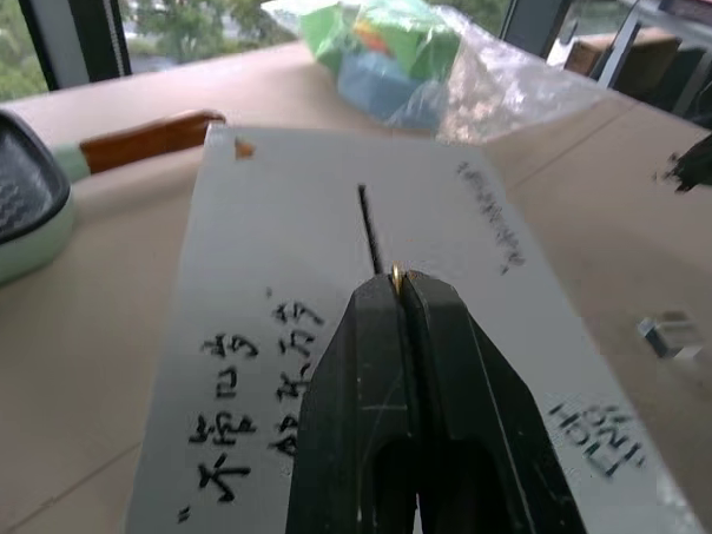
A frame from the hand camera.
- What's the distance from my viewpoint to the point at x=480, y=196 in cm? Round it.
- 17 cm
- What's the distance from my viewpoint to the point at x=318, y=237 in cm? Round it.
- 13 cm
- What's the distance from my viewpoint to the point at x=674, y=505 in cm? Round it.
- 10 cm
- What's the distance from my viewpoint to the point at x=549, y=396 in cm? Round it.
- 12 cm
- What's the distance from my viewpoint to the point at x=24, y=225 in cm? Round it.
- 26 cm
- What's the distance from my viewpoint to the point at x=268, y=261 in cm? Round it.
- 12 cm
